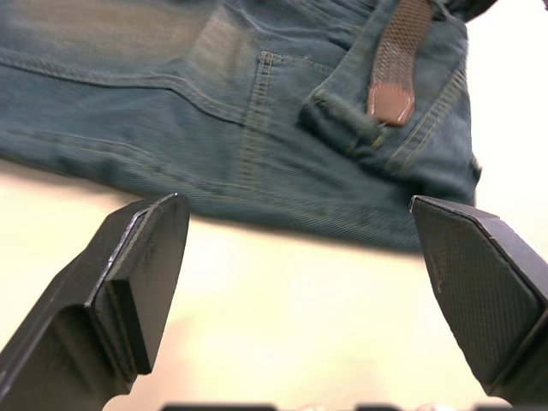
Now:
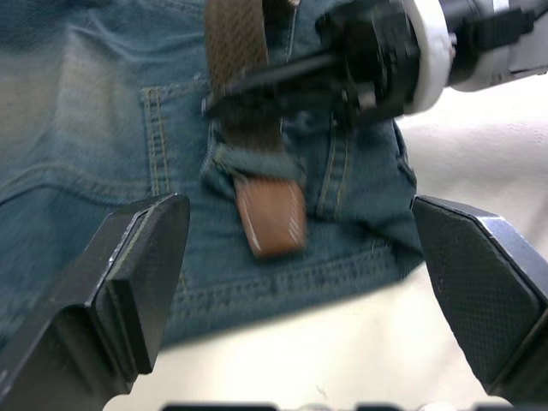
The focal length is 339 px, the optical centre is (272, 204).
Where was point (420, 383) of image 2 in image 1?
hidden
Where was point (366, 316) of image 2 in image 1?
hidden
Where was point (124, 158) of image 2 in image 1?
[235, 91]
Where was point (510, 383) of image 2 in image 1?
on the gripper
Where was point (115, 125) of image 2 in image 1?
[233, 68]
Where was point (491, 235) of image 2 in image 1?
on the gripper
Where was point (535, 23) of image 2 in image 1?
out of view
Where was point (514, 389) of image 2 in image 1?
on the gripper
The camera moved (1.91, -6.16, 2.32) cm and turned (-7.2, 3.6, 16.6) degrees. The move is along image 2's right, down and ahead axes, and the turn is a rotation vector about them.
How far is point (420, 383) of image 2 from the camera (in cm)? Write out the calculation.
Match in image 1: hidden, so can't triangulate
Depth ≈ 13.6 cm
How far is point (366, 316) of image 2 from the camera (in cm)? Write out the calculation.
Match in image 1: hidden, so can't triangulate
Depth ≈ 15.2 cm
